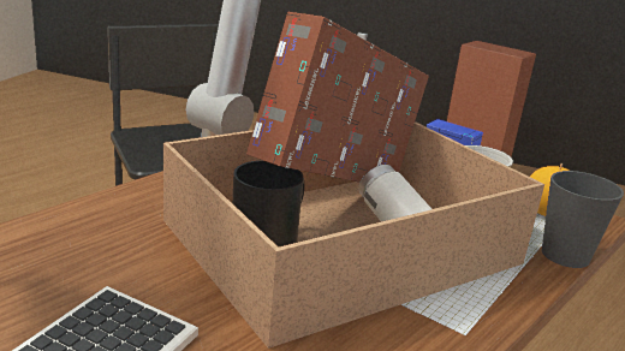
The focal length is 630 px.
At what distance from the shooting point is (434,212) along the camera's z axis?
0.738 metres

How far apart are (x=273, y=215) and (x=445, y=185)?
0.314 m

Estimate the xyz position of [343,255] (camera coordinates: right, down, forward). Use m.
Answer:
(0.032, 0.085, 0.682)

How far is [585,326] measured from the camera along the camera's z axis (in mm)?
2316

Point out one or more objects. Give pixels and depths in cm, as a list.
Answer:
- mug (269,203): 78.2 cm
- cup (577,216): 85.7 cm
- box (334,102): 81.5 cm

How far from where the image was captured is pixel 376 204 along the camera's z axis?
87.5cm

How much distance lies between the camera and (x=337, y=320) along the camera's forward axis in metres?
0.720

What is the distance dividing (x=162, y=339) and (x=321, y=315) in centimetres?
17.4

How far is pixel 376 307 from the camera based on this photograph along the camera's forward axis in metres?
0.750

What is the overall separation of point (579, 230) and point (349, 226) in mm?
302

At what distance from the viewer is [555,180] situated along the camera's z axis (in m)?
0.908

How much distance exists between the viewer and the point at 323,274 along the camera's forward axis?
67.7cm

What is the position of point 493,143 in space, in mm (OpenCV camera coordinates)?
(792, -141, 2874)

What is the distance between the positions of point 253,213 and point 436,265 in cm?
23.1

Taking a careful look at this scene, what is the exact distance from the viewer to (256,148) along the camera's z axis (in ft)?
2.568
